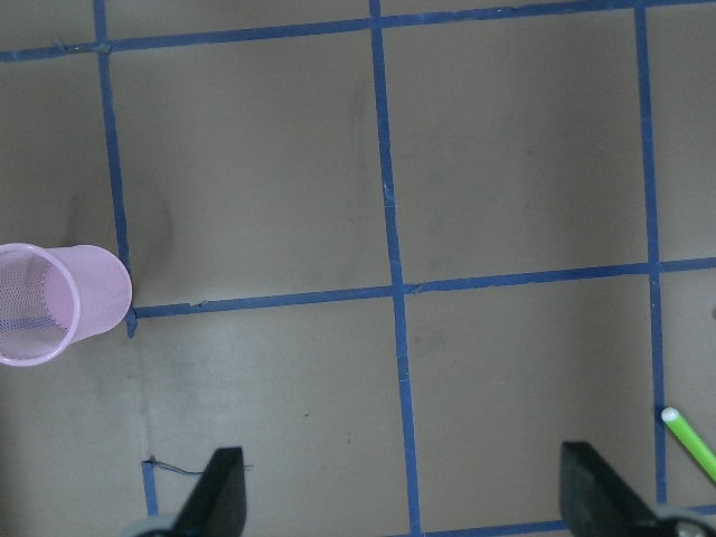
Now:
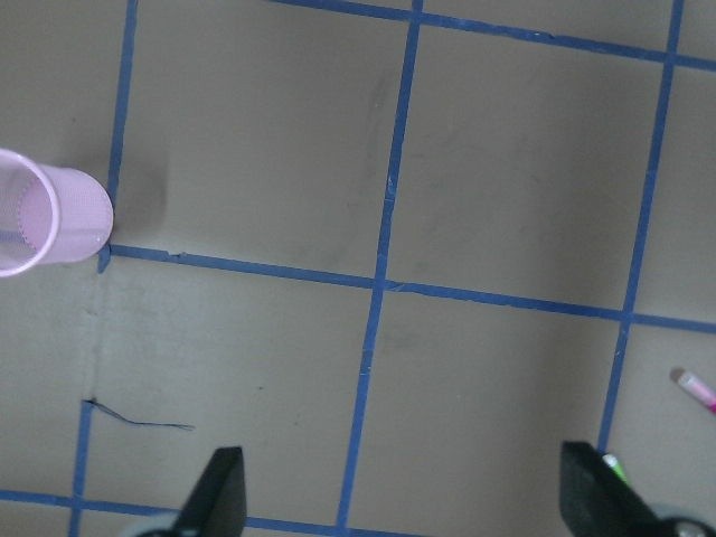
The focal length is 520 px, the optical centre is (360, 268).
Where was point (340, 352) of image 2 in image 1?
[375, 364]
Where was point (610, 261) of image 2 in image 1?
[624, 216]
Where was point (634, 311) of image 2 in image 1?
[661, 260]
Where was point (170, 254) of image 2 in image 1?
[192, 305]
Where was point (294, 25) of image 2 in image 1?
[261, 59]
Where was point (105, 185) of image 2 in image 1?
[116, 252]
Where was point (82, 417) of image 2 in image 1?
[145, 478]
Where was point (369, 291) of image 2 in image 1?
[390, 299]
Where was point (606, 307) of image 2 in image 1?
[631, 262]
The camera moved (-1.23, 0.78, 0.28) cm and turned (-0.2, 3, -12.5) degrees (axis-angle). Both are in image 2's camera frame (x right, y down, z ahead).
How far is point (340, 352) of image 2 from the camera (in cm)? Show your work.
In image 1: (375, 364)
Lens distortion: small
With the camera's turn undone = (375, 364) rotated by (0.2, -3, 12.5) degrees = (327, 360)
Disparity in x = 327 − 340 = -13 px
Pixels from centre = 327 − 360 = -33 px
Depth = (focal length × move right − pixels from centre × move ahead) ÷ disparity = (520 × (-1.23) − (-33) × 0.28) ÷ (-13) = (-639.6 − (-9.24)) ÷ (-13) = -630.36 ÷ (-13) = 48.5 cm
